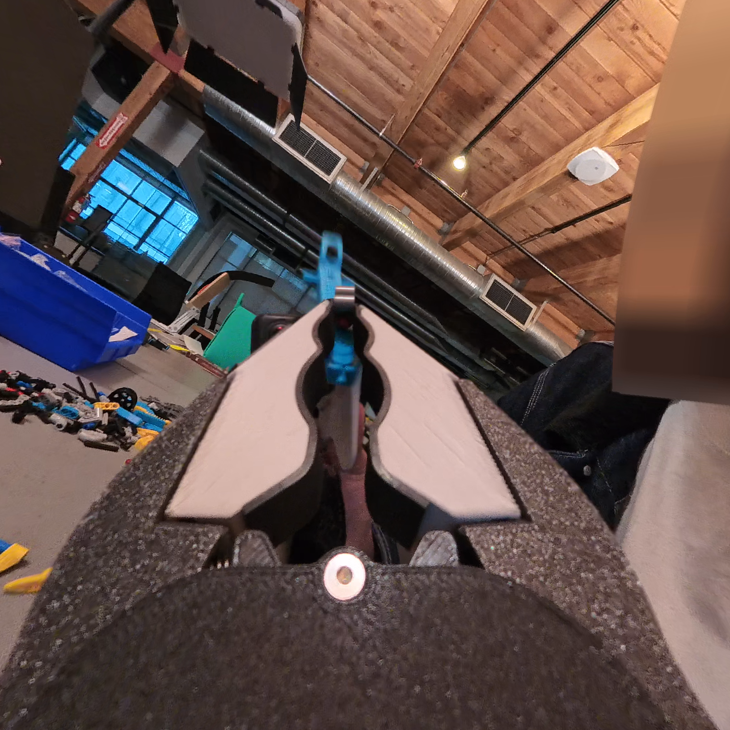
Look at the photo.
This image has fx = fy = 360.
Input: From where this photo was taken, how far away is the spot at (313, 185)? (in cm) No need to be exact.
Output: 367
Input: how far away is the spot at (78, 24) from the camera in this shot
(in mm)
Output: 432
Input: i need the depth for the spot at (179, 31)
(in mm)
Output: 3410
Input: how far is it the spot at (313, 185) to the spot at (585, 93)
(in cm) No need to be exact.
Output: 241
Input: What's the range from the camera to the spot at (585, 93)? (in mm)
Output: 2424
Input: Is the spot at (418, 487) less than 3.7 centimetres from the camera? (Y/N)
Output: N
